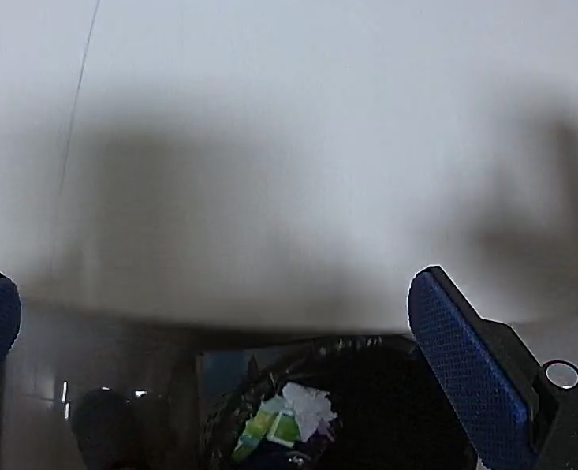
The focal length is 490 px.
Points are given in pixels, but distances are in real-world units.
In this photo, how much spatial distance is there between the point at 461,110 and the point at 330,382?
17.25 inches

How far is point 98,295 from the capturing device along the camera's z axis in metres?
0.17

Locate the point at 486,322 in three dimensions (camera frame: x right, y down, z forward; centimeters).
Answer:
(4.1, 1.9, 9.4)

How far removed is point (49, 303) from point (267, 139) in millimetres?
115

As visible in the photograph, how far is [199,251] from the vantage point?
190 millimetres

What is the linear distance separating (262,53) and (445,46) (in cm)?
11.4

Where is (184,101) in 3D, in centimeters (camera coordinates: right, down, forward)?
(-4.5, -5.8, 20.2)

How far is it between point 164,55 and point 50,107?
5.8 centimetres

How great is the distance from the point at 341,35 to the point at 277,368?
27.1 centimetres

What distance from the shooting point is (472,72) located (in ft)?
0.85

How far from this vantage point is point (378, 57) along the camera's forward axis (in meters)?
0.24

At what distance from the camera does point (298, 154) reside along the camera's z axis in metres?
0.21

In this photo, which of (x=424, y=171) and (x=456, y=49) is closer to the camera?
(x=424, y=171)

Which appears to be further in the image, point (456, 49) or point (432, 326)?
point (456, 49)

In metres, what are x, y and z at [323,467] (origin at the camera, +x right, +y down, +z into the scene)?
(0.059, 0.328, 0.627)

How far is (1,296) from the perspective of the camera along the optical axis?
0.304 ft

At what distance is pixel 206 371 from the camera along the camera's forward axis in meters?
0.64

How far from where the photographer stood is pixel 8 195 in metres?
0.17

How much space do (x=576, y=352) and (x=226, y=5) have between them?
4.846 ft

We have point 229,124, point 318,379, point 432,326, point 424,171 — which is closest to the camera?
point 432,326

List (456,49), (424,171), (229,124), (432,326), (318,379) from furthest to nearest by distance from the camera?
1. (318,379)
2. (456,49)
3. (424,171)
4. (229,124)
5. (432,326)

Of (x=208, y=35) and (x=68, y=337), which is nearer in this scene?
(x=208, y=35)

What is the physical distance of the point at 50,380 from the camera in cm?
86.0
